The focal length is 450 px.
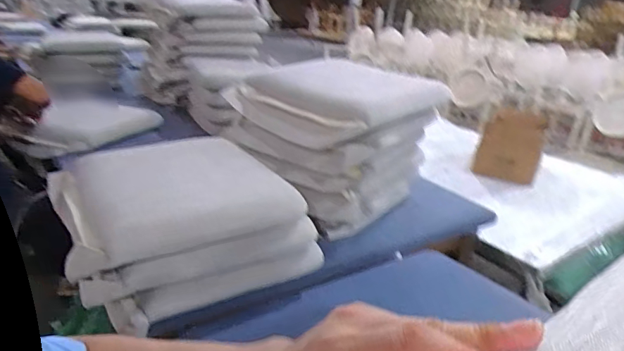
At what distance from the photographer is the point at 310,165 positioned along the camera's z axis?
43.82 inches

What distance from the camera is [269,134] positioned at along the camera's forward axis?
1.174 metres

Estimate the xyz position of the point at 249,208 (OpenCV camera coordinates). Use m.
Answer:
(-0.114, 0.060, 0.831)

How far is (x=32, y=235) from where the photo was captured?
59.79 inches

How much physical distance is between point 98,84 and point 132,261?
1.899 meters

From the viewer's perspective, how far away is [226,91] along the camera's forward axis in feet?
3.986

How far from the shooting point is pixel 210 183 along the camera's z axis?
2.941ft

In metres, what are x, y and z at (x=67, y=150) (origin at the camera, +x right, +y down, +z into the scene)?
(-0.789, -0.081, 1.465)

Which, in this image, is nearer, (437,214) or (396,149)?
(396,149)

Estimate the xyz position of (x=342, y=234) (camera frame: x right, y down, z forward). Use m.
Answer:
(0.076, 0.146, 1.122)

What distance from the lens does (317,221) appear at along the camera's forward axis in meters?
1.104

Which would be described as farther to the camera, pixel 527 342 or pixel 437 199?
pixel 437 199

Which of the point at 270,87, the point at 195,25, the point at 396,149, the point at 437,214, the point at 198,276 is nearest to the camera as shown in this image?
the point at 198,276

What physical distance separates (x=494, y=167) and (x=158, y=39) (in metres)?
1.747

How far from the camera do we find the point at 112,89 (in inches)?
93.52

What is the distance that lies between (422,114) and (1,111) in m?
1.334

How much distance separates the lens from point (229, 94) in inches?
47.98

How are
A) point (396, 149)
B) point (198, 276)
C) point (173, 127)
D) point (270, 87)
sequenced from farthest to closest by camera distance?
1. point (173, 127)
2. point (270, 87)
3. point (396, 149)
4. point (198, 276)

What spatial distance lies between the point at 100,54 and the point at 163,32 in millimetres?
334

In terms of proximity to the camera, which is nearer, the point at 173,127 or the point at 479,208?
the point at 479,208

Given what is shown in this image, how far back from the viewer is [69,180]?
964 millimetres

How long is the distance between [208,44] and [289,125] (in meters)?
1.217

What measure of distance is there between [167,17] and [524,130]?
1.759 meters
